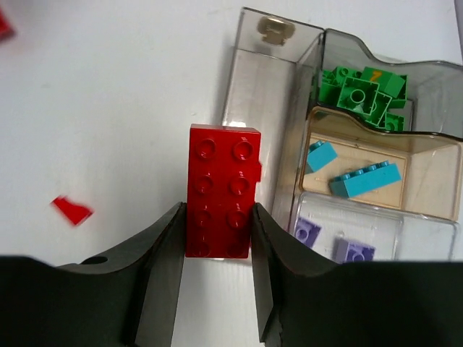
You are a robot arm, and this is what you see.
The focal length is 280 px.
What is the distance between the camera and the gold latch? 27.5cm
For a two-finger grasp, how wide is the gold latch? 3.6cm
